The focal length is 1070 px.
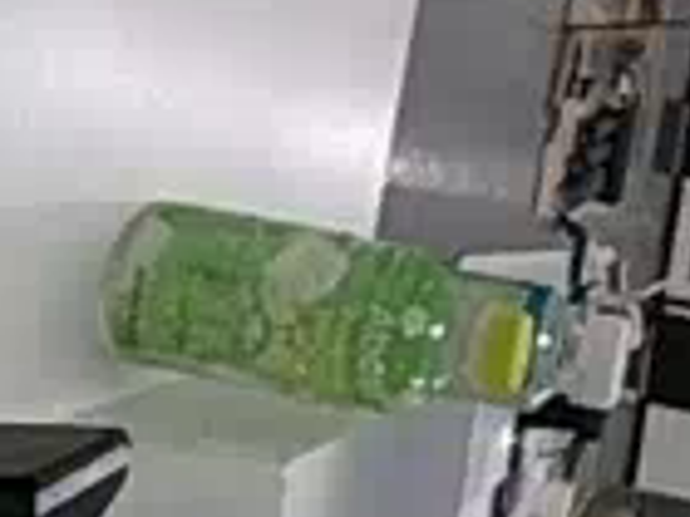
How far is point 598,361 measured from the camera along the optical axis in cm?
44.6

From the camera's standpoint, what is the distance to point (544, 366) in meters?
0.45

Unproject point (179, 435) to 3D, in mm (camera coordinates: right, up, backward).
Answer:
(-54, -60, -405)

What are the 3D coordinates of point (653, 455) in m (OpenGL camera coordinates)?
(2.119, -1.386, -7.340)

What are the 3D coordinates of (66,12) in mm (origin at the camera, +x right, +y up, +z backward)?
(-88, 81, -370)

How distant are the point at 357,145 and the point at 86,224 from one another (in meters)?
0.24

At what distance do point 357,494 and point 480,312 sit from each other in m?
0.25

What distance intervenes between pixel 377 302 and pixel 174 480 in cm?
8.7

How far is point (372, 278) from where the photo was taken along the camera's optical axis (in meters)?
0.39

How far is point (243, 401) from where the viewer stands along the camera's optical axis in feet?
1.48

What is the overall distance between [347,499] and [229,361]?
0.23m

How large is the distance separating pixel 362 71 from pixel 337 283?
23.7 centimetres

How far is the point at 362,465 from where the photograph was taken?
0.62 metres

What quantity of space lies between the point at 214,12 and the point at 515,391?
19.7 centimetres

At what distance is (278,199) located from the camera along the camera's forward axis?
0.54 m

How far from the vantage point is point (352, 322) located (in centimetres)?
38.8

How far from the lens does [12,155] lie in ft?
1.19

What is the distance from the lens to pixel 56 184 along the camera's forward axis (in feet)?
1.26
